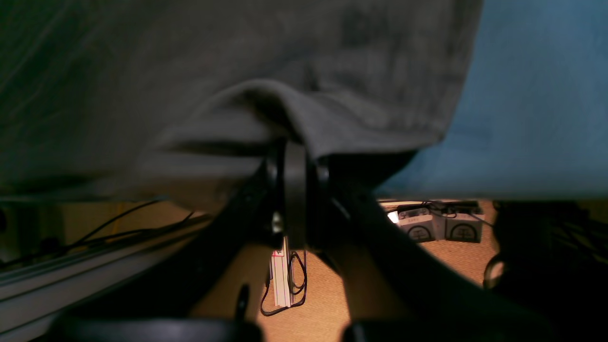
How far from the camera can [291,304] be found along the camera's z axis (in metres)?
0.931

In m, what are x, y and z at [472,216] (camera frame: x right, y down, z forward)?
(0.500, 0.135, 0.770)

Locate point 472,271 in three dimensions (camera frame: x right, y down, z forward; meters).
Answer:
(0.513, 0.307, 0.790)

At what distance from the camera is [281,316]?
3.191ft

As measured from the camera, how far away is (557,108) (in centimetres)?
14.0

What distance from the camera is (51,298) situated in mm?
255

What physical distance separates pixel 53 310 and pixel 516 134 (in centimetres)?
40.8

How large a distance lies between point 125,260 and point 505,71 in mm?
432

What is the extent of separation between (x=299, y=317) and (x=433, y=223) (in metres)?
0.583

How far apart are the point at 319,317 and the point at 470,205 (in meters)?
0.632

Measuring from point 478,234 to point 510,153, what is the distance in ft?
2.524

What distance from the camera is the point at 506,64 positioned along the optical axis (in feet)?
0.463

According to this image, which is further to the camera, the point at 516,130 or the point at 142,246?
the point at 142,246

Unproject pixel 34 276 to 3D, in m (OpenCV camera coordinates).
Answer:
(-0.276, 0.107, 0.261)

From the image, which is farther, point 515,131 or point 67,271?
point 67,271

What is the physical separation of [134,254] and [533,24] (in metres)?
0.459

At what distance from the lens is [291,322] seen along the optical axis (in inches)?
37.90

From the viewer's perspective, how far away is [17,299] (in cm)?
23.6

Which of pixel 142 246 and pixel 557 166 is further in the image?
pixel 142 246

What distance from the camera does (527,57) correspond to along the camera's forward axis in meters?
0.142

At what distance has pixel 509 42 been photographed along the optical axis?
0.465 feet
